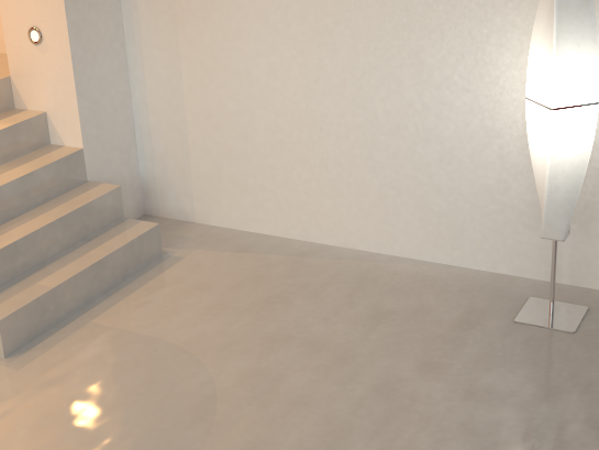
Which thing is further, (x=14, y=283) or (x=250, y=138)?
(x=250, y=138)

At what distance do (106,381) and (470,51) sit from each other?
2.36 m

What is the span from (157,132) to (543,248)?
2.39 metres

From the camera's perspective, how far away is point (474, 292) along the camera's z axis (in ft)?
16.4

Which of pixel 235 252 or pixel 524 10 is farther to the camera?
pixel 235 252

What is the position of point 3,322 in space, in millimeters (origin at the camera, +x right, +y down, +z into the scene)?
(-1393, 462, 4518)

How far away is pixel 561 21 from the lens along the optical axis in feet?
13.5

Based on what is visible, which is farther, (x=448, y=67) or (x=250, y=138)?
(x=250, y=138)

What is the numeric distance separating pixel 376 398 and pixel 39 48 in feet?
9.39

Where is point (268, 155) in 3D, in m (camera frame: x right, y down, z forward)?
(-0.18, -0.40, 5.62)

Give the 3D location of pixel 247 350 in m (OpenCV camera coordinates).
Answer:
(-0.24, 0.58, 4.55)

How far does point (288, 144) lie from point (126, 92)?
1.12m

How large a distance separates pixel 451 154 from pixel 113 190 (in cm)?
190

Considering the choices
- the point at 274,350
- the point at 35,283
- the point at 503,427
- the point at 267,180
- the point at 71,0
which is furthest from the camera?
the point at 267,180

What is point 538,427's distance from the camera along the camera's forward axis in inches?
154

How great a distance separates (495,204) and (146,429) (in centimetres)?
217

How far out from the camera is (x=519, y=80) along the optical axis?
478cm

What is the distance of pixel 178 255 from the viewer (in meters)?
5.59

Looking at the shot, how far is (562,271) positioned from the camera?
5032 mm

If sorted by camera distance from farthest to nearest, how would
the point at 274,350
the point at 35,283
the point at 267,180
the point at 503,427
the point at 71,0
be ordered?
1. the point at 267,180
2. the point at 71,0
3. the point at 35,283
4. the point at 274,350
5. the point at 503,427

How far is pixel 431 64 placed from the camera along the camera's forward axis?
16.3ft

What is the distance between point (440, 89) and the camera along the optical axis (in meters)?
4.99

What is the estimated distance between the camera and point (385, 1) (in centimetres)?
495
